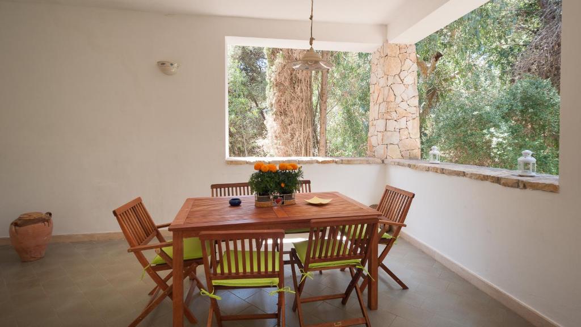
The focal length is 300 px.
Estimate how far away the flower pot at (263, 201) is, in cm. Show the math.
Edge pixels: (254, 201), (273, 201)
Real size ≈ 14.3 cm
Apparent size = 273 − 254 = 19 px
Distance = focal length × real size / apparent size = 300 × 14.3 / 19 = 225.8 cm
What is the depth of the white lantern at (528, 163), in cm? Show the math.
Edge pixels: (526, 149), (526, 176)
Real size ≈ 20.1 cm
Apparent size = 176 − 149 = 27 px
Distance = focal length × real size / apparent size = 300 × 20.1 / 27 = 223.3 cm
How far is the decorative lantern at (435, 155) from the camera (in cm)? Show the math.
Edge pixels: (434, 145), (434, 163)
Real size ≈ 20.8 cm
Apparent size = 163 − 145 = 18 px
Distance = focal length × real size / apparent size = 300 × 20.8 / 18 = 346.7 cm
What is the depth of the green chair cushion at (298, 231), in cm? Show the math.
Edge pixels: (285, 232), (309, 230)
Real size ≈ 20.9 cm
Apparent size = √((309 − 285)² + (232 − 230)²) = 24 px
Distance = focal length × real size / apparent size = 300 × 20.9 / 24 = 261.2 cm
